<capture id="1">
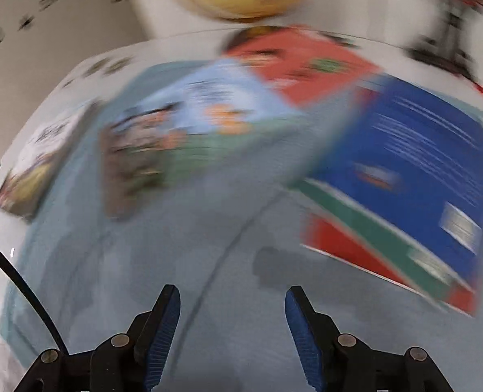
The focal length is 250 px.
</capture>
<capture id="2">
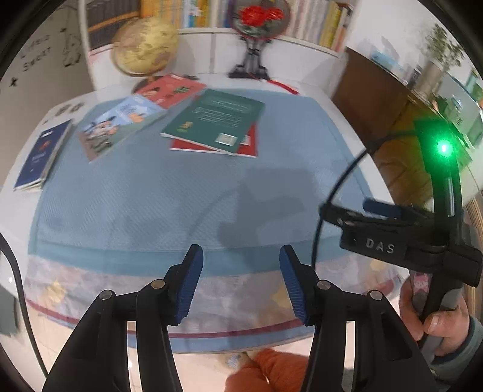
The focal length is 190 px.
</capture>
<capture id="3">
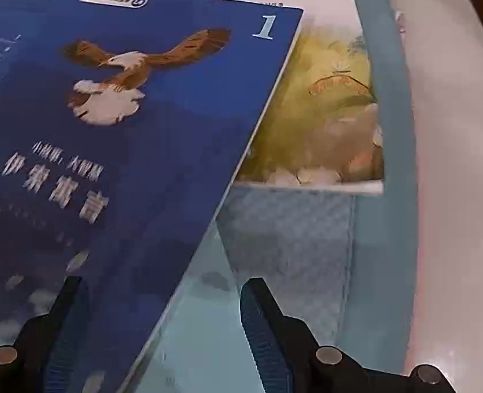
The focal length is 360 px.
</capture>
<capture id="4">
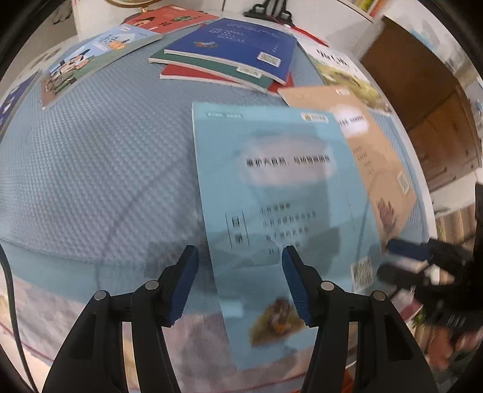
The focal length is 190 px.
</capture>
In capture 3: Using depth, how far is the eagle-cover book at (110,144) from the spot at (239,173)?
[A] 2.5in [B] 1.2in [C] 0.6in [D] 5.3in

A

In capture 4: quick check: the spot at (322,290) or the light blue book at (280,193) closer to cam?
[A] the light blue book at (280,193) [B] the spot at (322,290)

B

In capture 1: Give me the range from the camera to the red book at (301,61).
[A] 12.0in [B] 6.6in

A

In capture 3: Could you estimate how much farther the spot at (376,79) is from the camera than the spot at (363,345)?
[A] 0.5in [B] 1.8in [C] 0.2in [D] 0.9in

B

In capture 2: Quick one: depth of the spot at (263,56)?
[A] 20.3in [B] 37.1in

A

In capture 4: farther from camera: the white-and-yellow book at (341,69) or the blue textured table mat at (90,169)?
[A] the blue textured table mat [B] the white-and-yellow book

B

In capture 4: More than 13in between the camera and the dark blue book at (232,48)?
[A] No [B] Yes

A

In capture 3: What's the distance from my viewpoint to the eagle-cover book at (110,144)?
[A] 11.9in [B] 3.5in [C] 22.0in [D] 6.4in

D

